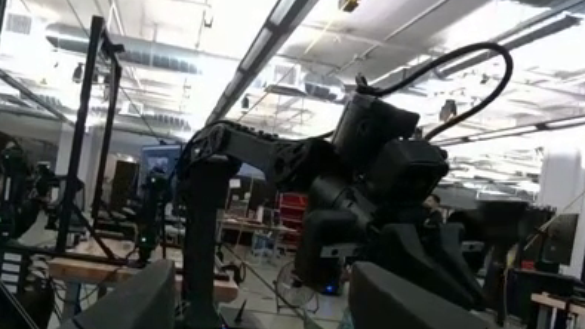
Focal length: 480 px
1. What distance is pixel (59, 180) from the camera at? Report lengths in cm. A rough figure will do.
about 238 centimetres
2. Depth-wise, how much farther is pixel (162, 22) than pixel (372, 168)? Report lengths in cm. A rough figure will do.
about 428 centimetres
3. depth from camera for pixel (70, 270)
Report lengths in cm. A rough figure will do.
about 173 centimetres
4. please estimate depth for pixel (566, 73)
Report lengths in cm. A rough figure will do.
about 497 centimetres
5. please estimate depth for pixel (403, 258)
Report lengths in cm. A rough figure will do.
about 39 centimetres
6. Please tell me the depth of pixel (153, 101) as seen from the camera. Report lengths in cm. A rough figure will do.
about 555 centimetres
